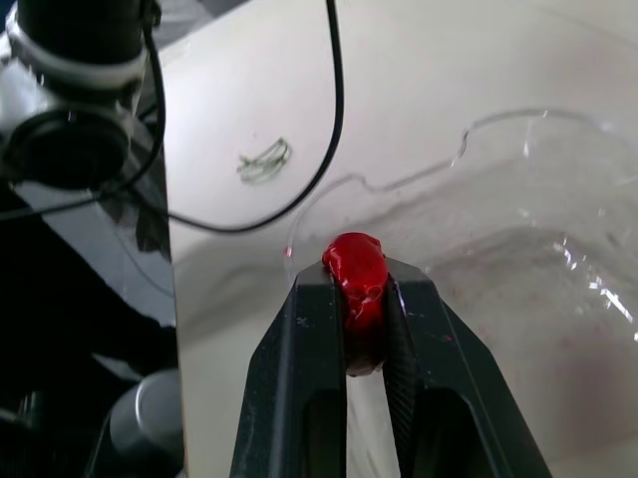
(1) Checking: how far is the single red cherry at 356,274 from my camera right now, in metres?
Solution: Roughly 0.078 metres from the viewpoint.
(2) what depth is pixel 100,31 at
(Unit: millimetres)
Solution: Maybe 197 millimetres.
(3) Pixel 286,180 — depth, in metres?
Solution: Pixel 286,180 sits about 0.332 metres away.
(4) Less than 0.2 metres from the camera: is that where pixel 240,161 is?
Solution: No
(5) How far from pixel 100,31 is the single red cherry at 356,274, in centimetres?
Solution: Just about 20.3 centimetres.
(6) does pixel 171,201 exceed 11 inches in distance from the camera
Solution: Yes
